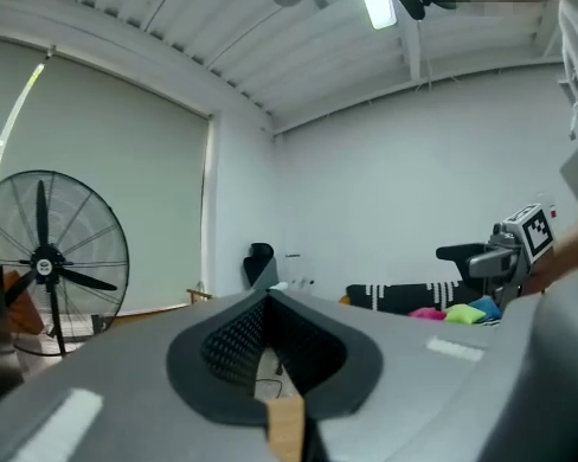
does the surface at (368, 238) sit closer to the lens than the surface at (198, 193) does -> nope
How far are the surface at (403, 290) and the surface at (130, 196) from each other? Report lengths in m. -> approx 2.51 meters
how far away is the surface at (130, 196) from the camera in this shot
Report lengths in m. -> 1.00 meters from the camera.
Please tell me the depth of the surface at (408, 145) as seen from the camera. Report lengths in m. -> 1.64 meters, roughly.
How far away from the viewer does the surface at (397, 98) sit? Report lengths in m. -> Depth: 1.63 meters.
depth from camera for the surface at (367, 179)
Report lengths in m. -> Depth: 1.87 meters.
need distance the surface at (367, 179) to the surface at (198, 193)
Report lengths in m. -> It's about 1.78 meters.
